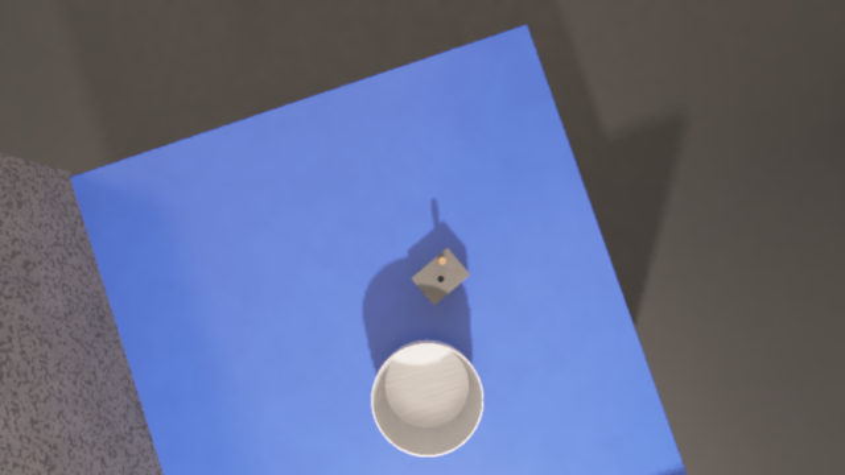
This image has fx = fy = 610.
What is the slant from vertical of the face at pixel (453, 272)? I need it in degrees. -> 90
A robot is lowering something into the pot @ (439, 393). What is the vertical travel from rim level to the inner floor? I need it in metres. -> 0.11
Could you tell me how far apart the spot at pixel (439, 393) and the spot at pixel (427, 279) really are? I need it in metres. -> 0.20
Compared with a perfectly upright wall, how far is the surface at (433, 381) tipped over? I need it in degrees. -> 90
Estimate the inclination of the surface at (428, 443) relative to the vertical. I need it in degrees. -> 4
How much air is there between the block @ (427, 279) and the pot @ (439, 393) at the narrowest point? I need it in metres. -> 0.06
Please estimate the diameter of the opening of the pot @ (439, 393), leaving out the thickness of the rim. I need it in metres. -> 0.17
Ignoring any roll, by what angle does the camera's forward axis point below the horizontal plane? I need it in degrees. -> 87
